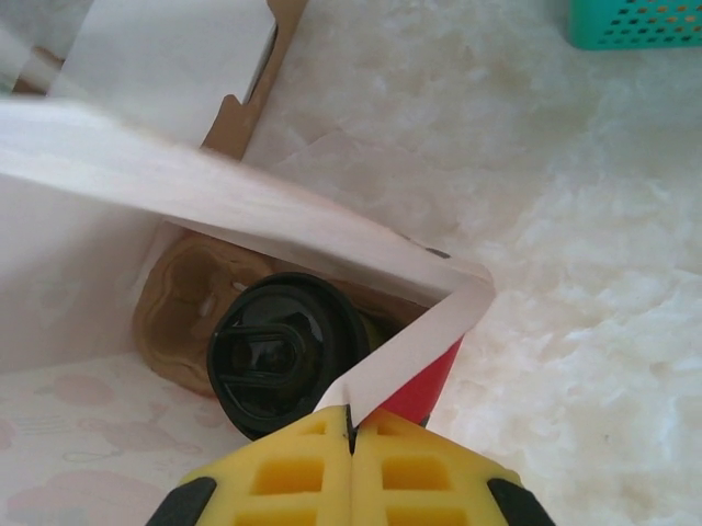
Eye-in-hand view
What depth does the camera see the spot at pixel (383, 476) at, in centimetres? 7 centimetres
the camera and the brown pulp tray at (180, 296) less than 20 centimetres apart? no
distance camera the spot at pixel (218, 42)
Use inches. 15 inches
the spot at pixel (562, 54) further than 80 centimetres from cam no
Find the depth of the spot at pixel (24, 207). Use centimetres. 21 centimetres
